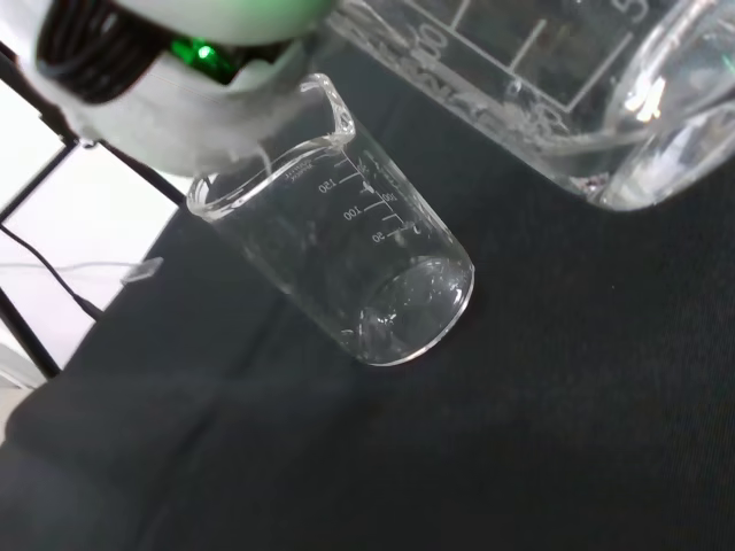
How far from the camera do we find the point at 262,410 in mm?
313

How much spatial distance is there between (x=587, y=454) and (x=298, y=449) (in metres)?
0.122

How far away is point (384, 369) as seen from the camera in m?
0.279

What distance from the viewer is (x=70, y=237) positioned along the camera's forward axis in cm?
104.3

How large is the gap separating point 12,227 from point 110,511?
784 mm

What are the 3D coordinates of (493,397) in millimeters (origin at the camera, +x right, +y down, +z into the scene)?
(41, 40, 234)

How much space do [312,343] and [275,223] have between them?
104 mm

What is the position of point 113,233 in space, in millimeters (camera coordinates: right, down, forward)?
(-392, -65, 1073)

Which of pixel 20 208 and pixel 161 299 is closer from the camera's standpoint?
pixel 161 299

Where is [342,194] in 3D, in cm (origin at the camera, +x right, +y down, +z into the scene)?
(-0.9, -2.8, 23.7)

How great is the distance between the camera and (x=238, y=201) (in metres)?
0.229

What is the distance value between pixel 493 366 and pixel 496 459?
3.7 cm

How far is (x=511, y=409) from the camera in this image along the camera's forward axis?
22.5cm

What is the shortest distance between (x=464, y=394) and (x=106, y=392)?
275 mm

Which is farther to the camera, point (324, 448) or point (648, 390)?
point (324, 448)

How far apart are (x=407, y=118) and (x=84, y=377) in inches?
10.73

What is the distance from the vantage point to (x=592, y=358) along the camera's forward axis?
0.719 ft

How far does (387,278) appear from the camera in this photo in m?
0.259

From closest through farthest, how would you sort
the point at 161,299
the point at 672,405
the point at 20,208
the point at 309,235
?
1. the point at 672,405
2. the point at 309,235
3. the point at 161,299
4. the point at 20,208

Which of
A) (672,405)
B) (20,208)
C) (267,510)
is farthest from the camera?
(20,208)

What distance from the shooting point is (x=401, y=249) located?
258mm

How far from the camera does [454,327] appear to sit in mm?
269

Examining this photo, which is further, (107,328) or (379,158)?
(107,328)
